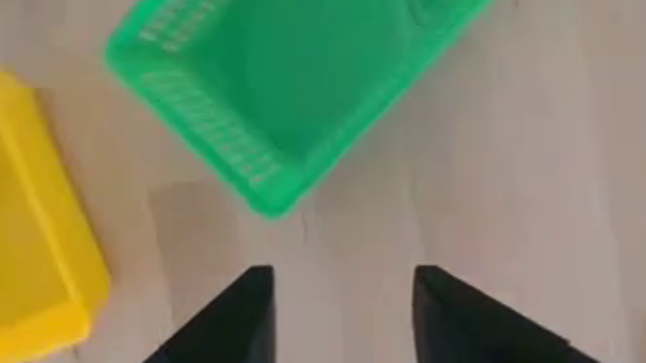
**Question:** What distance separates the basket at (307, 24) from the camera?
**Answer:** ~33.0 cm

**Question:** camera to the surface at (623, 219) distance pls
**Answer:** ~31.5 cm

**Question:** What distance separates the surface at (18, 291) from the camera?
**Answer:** ~36.8 cm

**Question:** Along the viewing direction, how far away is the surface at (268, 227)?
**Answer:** ~34.4 cm

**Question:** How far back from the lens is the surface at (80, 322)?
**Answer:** ~31.0 cm

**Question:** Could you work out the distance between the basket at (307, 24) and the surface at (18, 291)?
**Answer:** ~23.2 cm

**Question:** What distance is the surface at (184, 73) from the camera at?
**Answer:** ~33.5 cm

